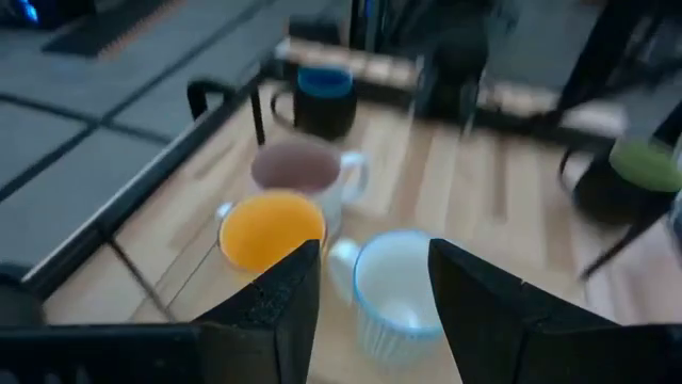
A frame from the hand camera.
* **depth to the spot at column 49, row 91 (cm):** 211.0
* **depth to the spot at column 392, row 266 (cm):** 29.2
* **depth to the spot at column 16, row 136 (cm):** 181.0
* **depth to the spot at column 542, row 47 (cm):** 296.5
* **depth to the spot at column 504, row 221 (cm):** 48.9
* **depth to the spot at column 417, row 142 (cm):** 60.0
